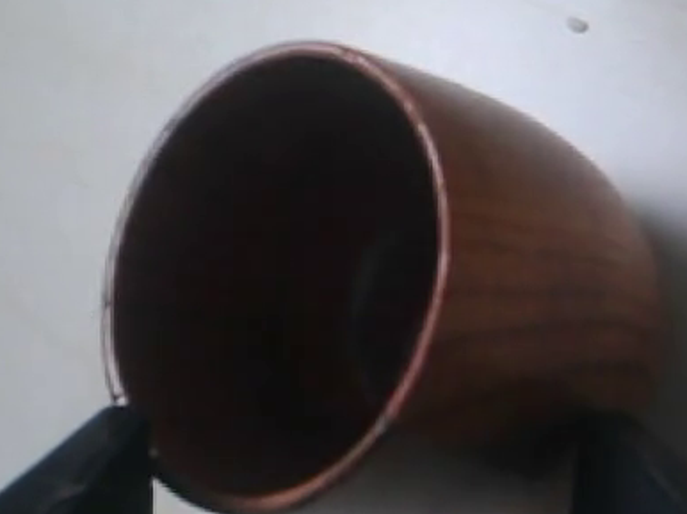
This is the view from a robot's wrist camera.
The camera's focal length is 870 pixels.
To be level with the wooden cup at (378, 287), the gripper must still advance 2.5 inches.
